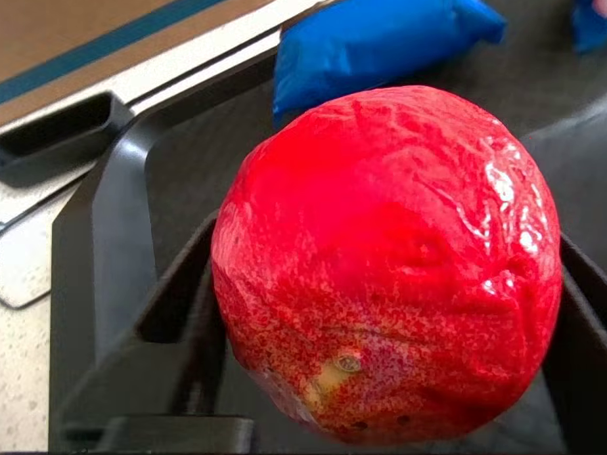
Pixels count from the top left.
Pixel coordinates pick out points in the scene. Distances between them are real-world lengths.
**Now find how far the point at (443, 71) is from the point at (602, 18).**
8 cm

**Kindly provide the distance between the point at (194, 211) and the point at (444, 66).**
16 cm

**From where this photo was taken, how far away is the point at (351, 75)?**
21 cm

